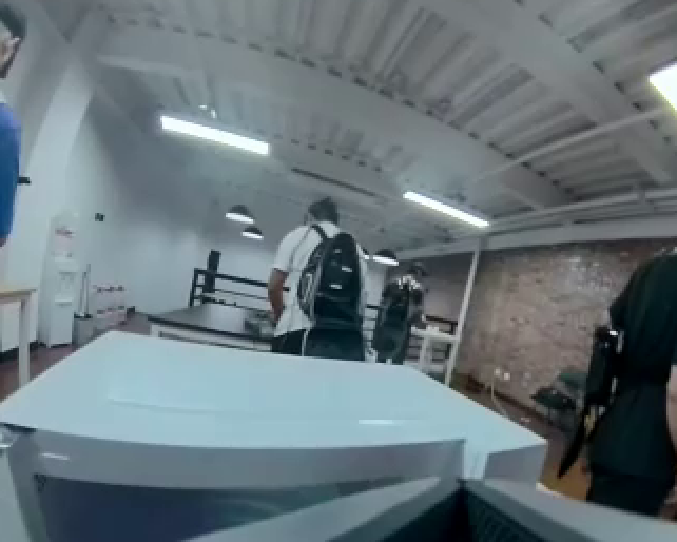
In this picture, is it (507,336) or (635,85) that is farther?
(507,336)

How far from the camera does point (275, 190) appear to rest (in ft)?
16.970

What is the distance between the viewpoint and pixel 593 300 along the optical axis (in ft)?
8.561

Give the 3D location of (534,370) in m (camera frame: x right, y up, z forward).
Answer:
(2.259, -1.135, 3.113)

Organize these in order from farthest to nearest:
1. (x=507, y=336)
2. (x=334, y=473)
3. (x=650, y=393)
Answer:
(x=507, y=336), (x=650, y=393), (x=334, y=473)

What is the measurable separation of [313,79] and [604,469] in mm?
3135

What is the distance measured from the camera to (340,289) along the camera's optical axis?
132.4 cm

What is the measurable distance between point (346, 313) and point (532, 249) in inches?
136.83

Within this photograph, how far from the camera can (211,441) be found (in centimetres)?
18.1

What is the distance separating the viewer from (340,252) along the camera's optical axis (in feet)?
4.466

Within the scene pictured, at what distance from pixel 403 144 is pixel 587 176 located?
193.8cm

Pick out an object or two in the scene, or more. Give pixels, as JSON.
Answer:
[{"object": "microwave", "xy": [199, 414]}]

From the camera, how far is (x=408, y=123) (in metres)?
2.805

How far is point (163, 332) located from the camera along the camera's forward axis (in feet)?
5.389

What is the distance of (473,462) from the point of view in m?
0.206

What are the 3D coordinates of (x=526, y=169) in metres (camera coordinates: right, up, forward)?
(1.932, 1.196, 3.054)

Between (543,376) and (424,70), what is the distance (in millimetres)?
3309

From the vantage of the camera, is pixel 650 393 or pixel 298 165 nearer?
pixel 650 393
